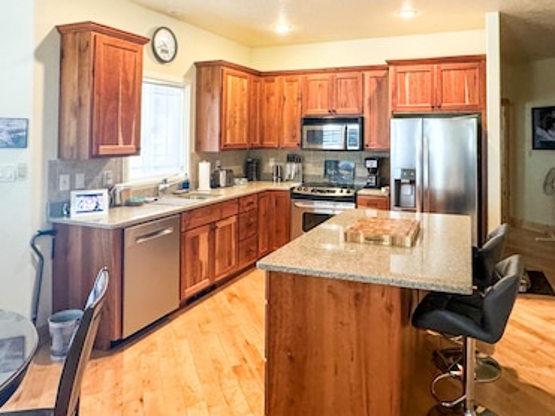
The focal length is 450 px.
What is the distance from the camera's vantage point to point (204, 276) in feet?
14.0

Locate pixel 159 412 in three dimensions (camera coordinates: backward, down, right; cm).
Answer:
(-252, 112, -63)

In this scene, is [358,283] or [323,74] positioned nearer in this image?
[358,283]

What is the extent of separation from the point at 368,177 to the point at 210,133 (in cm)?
195

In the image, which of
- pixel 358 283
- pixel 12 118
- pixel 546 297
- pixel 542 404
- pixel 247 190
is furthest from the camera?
pixel 247 190

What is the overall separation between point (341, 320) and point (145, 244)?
6.50 feet

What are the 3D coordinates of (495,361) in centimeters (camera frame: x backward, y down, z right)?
(-288, 103, 147)

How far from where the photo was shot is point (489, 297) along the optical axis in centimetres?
189

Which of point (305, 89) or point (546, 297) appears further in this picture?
point (305, 89)

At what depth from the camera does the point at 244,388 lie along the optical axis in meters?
2.74

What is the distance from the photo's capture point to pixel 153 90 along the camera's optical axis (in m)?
4.72

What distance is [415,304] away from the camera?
2.62 metres

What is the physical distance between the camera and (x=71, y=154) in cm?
354

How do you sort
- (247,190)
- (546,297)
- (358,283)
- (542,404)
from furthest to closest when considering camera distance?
(247,190), (546,297), (542,404), (358,283)

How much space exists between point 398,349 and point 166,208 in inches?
96.9

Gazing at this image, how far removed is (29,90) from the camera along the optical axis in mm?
3406

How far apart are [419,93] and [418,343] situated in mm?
2897

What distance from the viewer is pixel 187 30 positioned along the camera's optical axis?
4.96 metres

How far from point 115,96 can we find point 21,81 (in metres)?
0.61

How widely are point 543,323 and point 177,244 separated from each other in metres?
3.08

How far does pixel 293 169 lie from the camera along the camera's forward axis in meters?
6.04

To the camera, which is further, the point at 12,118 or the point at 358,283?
the point at 12,118

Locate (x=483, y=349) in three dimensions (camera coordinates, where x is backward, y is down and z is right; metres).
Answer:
(-3.11, 1.02, 1.49)
